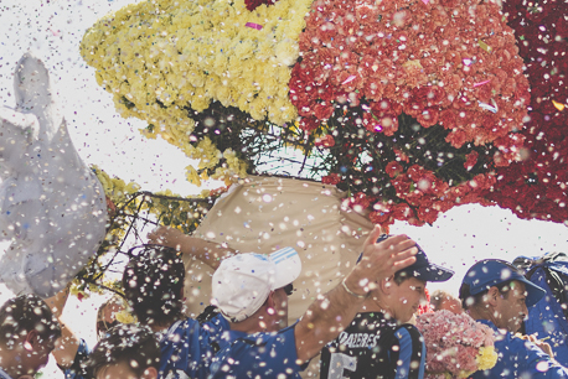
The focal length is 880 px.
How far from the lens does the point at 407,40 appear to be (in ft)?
12.7

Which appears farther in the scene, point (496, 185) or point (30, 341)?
point (496, 185)

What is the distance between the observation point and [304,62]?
12.9ft

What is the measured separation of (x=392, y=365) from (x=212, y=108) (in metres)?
1.69

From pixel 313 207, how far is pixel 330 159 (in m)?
0.24

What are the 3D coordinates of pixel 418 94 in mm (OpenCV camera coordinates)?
(592, -418, 3847)

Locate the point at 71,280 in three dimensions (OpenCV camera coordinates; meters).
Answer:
(-0.93, 0.40, 4.02)

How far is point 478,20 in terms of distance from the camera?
395 cm

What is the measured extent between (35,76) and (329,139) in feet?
4.30

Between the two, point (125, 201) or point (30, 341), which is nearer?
point (30, 341)

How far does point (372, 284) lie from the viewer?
3.05 m

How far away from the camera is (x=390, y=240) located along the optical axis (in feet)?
9.98

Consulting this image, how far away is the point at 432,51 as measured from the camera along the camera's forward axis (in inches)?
152

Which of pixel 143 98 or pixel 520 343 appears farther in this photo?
pixel 143 98

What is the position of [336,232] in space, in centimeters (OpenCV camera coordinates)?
(25, 20, 414)

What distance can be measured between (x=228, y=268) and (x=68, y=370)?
90 cm

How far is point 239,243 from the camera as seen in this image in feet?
13.6

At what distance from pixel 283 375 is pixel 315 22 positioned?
1.62 m

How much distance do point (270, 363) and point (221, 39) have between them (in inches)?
64.2

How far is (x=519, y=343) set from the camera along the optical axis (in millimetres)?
3455

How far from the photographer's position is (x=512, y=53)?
13.1ft
